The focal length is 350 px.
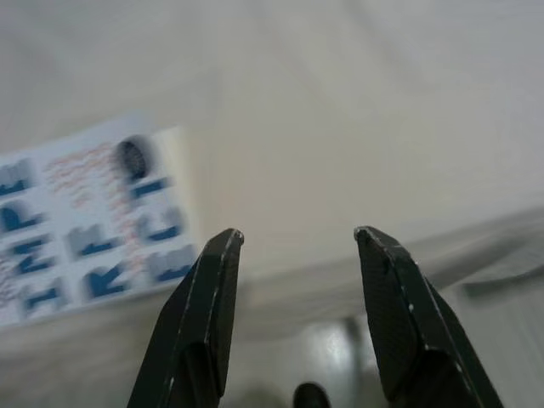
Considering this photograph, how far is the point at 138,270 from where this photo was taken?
297mm

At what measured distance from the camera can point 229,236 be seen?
0.323ft

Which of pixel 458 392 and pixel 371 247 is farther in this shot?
pixel 371 247

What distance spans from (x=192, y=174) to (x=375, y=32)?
262 millimetres

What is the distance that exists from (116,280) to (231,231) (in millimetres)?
235

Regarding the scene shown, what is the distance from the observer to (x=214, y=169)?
0.33 metres

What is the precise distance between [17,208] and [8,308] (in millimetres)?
88

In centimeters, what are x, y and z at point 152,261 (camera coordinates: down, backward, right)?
(5.0, -29.8, -10.8)

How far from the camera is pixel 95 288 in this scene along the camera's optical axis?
294mm

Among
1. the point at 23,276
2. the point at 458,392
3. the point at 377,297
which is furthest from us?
the point at 23,276

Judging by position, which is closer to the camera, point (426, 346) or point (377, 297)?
point (426, 346)

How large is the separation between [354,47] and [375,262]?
0.35m

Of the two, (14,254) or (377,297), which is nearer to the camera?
(377,297)

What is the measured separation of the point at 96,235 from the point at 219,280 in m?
0.26

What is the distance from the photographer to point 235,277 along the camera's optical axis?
0.329 ft

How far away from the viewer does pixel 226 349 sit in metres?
0.08

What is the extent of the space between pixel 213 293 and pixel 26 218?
307 mm

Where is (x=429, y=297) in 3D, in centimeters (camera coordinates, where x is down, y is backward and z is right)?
(2.0, -7.3, 3.3)

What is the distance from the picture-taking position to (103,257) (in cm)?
29.5

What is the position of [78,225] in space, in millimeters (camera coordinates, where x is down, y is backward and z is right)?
(19, -299, -173)

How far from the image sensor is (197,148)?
33.3 centimetres

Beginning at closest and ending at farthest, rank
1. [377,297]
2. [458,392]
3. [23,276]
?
[458,392], [377,297], [23,276]

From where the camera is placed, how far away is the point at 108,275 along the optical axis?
294 millimetres
